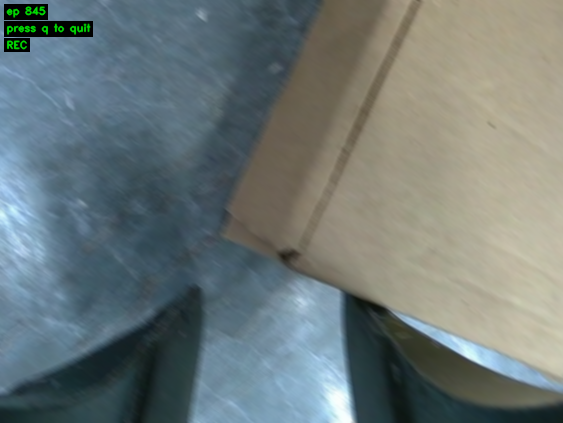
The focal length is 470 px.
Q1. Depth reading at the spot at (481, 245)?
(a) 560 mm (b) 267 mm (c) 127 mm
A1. (c)

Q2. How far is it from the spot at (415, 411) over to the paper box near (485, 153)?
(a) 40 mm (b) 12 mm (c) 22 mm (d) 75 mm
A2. (d)

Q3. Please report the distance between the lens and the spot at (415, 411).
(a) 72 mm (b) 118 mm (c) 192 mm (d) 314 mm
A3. (a)

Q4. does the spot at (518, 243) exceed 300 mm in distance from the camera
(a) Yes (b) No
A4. (b)

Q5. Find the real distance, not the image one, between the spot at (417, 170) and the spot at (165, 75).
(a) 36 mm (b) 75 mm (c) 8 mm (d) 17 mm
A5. (b)

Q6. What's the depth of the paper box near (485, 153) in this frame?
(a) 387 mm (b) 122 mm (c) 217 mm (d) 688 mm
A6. (b)

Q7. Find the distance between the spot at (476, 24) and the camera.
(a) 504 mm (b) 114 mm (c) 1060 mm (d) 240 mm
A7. (b)

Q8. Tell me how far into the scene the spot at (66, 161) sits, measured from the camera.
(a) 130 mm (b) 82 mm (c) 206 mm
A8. (a)

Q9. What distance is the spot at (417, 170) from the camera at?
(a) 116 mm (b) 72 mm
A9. (a)

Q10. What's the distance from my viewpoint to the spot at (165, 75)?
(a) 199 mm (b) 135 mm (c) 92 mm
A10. (b)

